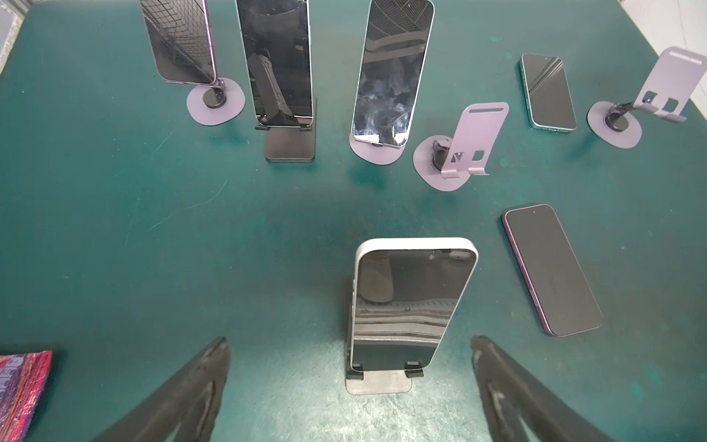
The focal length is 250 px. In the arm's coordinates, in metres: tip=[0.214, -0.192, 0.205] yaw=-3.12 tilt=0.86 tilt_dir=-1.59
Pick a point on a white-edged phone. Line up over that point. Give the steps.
White-edged phone: pixel (405, 306)
Where the gripper would land: (336, 333)
Gap right in the image ≈ 0.043 m
Gap up in the image ≈ 0.020 m
Image right, in the arm's axes = (cos(yaw), sin(yaw)) = (cos(-3.12), sin(-3.12)) = (-1.000, -0.022)
Image up, in the arm's axes = (-sin(yaw), cos(yaw)) = (0.022, -1.000)
Move = gap right × image right + gap up × image up = 0.043 × (-1.000, -0.022) + 0.020 × (0.022, -1.000) = (-0.043, -0.021) m
Target = tip + move = (0.214, -0.192) + (-0.043, -0.021) = (0.171, -0.213) m
Distance to move = √((-0.043)² + (-0.021)²) = 0.048 m
Lined up before the move (within 0.02 m)? 0.048 ≥ 0.02, so no
